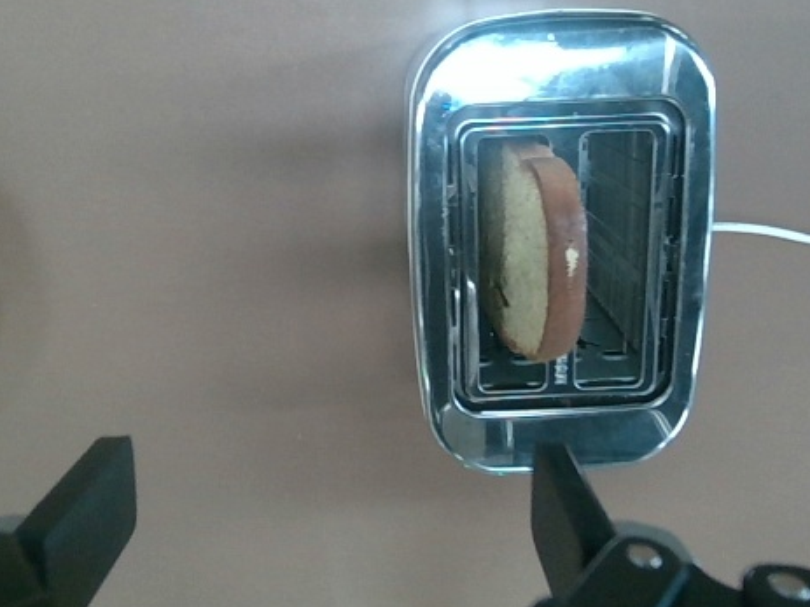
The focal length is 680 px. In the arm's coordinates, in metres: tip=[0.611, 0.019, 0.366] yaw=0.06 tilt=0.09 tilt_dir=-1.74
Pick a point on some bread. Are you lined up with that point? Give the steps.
Bread: pixel (530, 209)
Going straight down, the gripper lands at: (377, 189)
Gap right in the image: about 0.077 m
Gap up in the image: about 0.027 m (measured in the arm's xy plane; from this camera angle, the point appears below the landing spot)
Image right, in the arm's axes = (cos(yaw), sin(yaw)) = (cos(0.06), sin(0.06)) = (0.998, 0.060)
Image up, in the arm's axes = (-sin(yaw), cos(yaw)) = (-0.060, 0.998)
Move = gap right * image right + gap up * image up = 0.077 * (0.998, 0.060) + 0.027 * (-0.060, 0.998) = (0.075, 0.032) m
New position = tip + move = (0.611, 0.019) + (0.075, 0.032) = (0.686, 0.051) m
Length of the move = sqrt(0.075^2 + 0.032^2) = 0.082 m
Lined up (within 0.02 m)? 0.082 >= 0.02, so no
